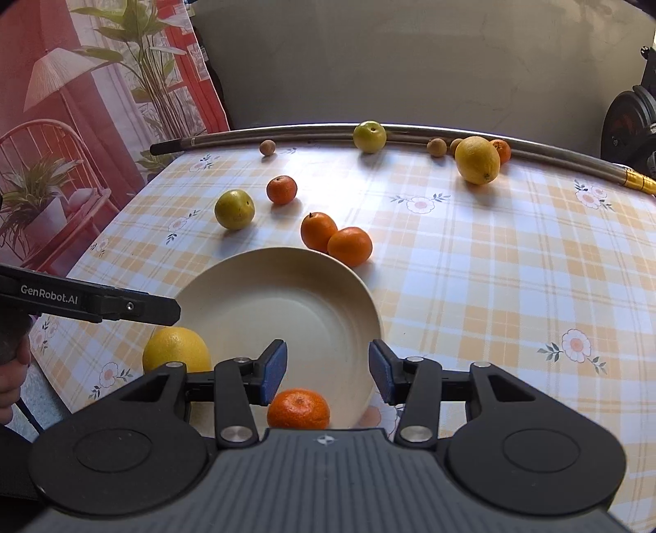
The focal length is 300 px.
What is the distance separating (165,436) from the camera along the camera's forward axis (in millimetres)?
51

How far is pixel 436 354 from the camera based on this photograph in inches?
8.30

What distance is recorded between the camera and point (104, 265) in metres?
0.371

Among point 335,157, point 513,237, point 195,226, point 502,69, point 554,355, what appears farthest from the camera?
point 502,69

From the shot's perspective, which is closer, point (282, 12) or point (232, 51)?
point (282, 12)

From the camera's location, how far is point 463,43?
0.908m

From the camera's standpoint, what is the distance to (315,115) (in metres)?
1.465

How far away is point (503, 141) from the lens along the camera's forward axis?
1.098 feet

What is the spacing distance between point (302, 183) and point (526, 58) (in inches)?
48.51

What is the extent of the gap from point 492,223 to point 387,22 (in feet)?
3.986

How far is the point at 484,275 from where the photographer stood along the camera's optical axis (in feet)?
0.807

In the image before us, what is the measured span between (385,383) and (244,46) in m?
1.723

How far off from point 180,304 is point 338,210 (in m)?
0.195

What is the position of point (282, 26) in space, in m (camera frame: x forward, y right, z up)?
(1.108, -0.205, 1.173)

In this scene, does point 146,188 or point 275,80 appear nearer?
point 146,188

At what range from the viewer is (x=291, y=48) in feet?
3.931

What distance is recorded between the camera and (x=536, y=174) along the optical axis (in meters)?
0.324

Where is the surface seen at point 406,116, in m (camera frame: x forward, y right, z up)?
(1.297, 0.387, 0.738)

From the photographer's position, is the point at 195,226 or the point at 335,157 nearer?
the point at 195,226

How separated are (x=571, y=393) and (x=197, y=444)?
241 millimetres

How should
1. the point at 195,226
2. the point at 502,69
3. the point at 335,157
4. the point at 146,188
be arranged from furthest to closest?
the point at 502,69
the point at 146,188
the point at 335,157
the point at 195,226

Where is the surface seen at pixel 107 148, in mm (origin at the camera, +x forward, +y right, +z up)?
(663, -628, 354)

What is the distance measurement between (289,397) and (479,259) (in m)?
0.204
